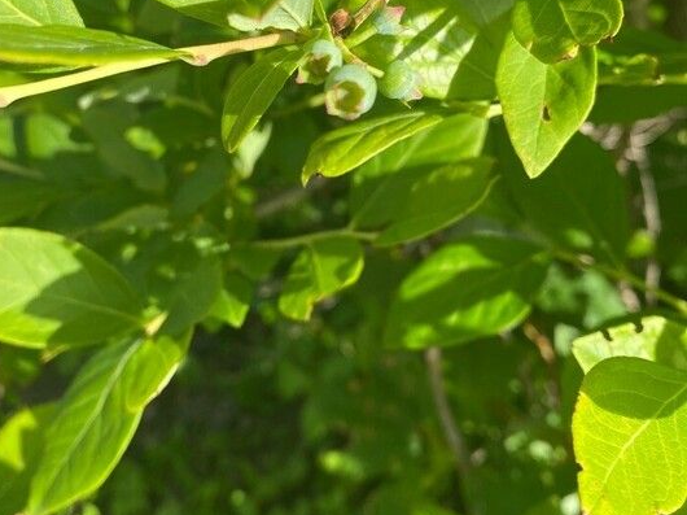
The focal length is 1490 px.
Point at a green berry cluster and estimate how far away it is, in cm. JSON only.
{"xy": [354, 78], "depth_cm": 26.3}
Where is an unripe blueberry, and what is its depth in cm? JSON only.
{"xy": [350, 91], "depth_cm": 26.5}
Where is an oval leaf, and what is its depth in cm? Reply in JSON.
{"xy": [33, 288], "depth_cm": 35.5}
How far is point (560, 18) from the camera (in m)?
0.289
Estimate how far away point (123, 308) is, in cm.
36.7
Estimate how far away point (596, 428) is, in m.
0.294
